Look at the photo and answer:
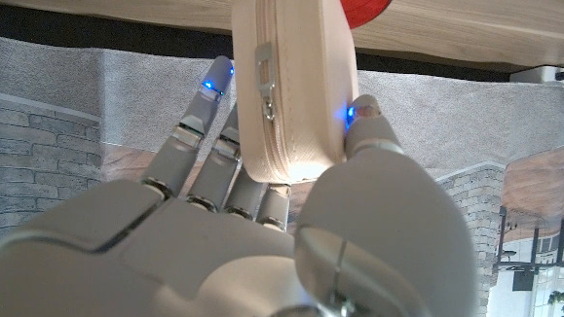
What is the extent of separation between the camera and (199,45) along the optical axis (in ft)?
1.50

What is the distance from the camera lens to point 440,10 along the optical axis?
368 mm

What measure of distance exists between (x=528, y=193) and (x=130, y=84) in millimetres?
966

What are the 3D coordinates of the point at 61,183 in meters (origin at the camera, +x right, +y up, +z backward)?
(-0.424, -0.044, -0.399)

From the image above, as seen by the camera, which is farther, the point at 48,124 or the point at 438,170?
the point at 438,170

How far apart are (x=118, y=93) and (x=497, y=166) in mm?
873

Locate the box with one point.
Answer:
(293, 68)

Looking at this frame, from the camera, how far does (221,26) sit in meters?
0.44

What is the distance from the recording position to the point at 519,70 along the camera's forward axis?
23.63 inches

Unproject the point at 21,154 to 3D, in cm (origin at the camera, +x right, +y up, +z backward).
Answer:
(-48.3, 0.8, -38.3)

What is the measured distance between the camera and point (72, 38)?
413mm

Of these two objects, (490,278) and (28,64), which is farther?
(490,278)

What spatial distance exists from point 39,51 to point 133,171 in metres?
0.25

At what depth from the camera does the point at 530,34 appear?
430 mm

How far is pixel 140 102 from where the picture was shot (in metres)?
0.41

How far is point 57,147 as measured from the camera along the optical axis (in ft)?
1.29

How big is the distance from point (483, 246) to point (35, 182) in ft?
3.32
